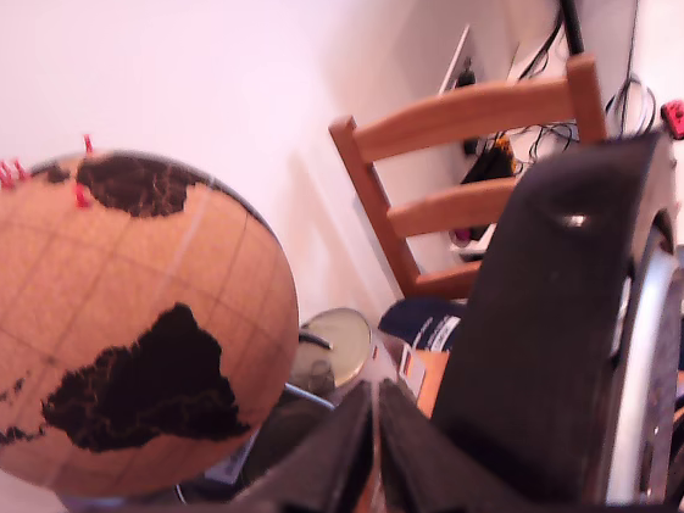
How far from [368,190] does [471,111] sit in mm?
197

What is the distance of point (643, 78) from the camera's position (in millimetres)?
1515

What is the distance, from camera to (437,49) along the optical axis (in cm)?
127.1

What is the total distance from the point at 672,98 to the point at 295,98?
1.098 m

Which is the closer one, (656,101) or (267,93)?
(267,93)

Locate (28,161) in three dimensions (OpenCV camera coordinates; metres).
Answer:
(-0.278, -0.085, 0.501)

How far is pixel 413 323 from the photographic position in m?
0.815

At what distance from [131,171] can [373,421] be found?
10.49 inches

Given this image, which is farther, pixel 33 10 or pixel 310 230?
pixel 310 230

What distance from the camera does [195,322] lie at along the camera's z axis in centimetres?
32.1

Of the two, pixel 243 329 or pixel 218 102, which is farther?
pixel 218 102

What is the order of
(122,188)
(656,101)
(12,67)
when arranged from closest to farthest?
1. (122,188)
2. (12,67)
3. (656,101)

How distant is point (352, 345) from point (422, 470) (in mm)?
479

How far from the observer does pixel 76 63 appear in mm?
542

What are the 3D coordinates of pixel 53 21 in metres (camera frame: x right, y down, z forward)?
(-0.267, -0.218, 0.522)

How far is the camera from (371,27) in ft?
3.378

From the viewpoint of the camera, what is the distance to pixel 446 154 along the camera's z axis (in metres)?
1.364

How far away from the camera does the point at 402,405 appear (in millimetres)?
114

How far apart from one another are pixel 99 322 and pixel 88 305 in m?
0.011

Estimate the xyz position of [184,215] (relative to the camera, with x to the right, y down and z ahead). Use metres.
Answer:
(-0.094, -0.025, 0.332)

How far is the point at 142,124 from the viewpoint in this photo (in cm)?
60.5

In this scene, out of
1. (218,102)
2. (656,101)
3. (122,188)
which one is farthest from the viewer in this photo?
(656,101)

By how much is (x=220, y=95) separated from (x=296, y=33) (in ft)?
0.680
